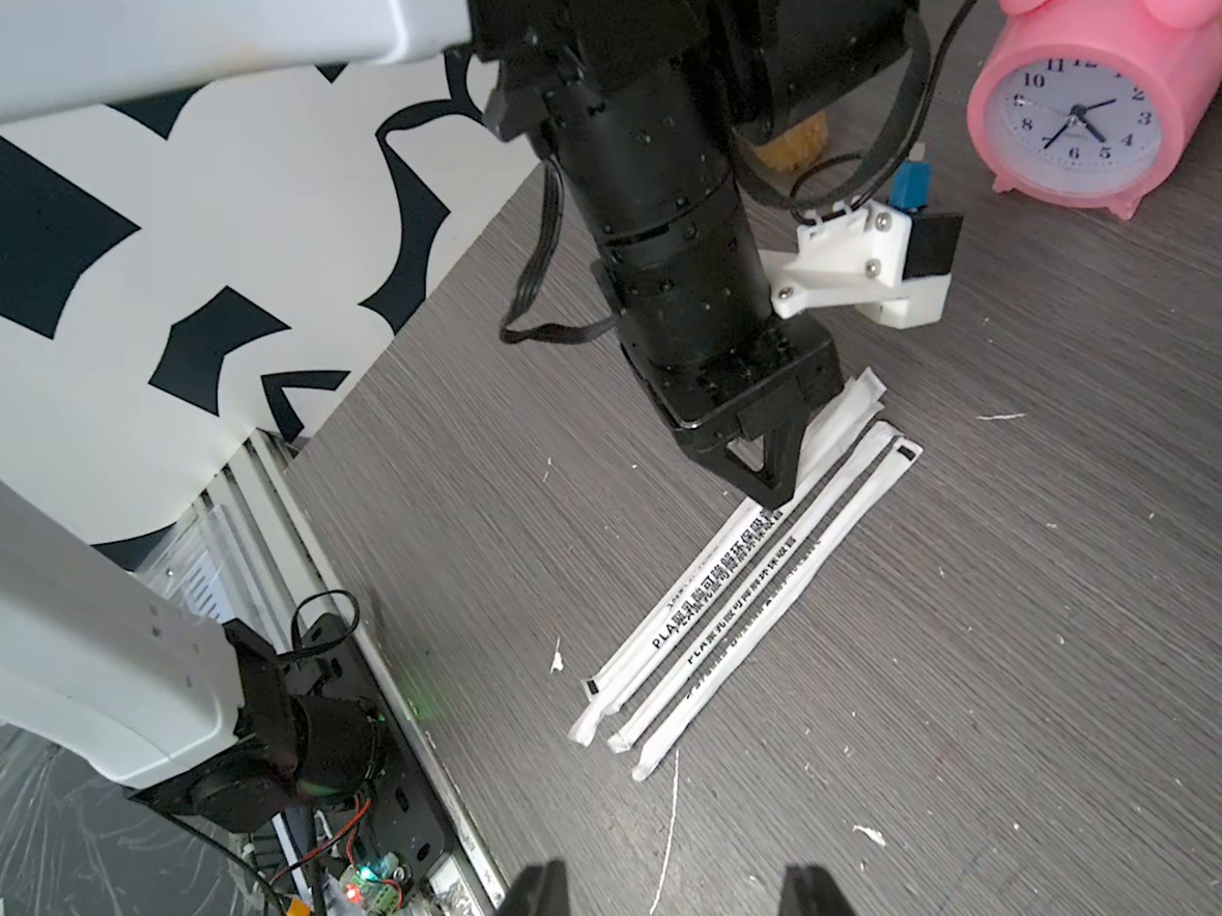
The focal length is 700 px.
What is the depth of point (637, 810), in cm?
39.0
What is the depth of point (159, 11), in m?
0.15
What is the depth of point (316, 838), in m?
0.45
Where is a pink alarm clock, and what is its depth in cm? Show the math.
Location: (1105, 65)
Edges: (1005, 27), (1218, 83)
Span in pixels = sqrt((1218 - 1005)^2 + (83 - 27)^2) = 220 px
Actual span: about 9.5 cm
Depth = focal length * actual span / span in pixels = 700 * 9.5 / 220 = 30.2 cm
